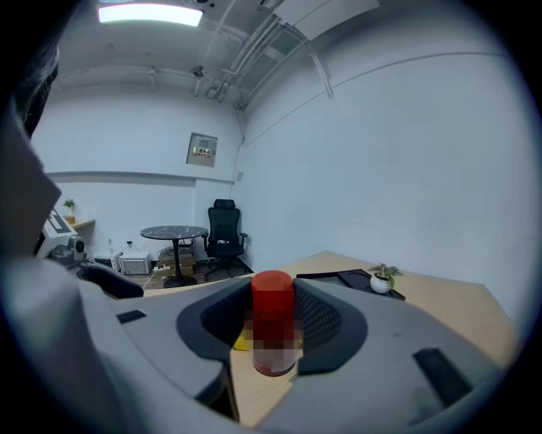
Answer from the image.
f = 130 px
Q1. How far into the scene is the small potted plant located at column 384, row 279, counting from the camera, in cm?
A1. 25.3 cm

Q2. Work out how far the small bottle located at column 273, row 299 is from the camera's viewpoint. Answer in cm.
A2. 8.2 cm

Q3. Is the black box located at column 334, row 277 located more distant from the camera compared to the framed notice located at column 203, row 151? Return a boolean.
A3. false

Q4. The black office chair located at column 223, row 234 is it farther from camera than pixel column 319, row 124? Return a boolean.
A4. true

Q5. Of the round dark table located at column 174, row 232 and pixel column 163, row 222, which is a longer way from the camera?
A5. pixel column 163, row 222

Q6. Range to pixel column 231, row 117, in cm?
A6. 208.5 cm

